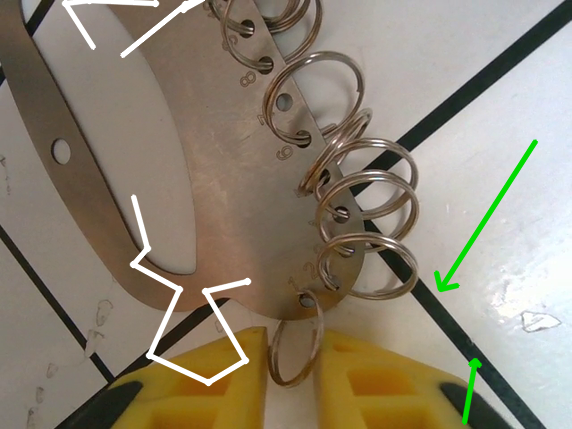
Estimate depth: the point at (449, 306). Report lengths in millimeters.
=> 85
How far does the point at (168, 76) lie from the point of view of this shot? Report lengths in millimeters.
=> 97
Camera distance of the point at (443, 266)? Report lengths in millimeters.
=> 84
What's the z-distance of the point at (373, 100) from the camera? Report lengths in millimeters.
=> 83
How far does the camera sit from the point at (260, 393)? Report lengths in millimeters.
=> 72
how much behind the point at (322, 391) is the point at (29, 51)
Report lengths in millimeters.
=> 35
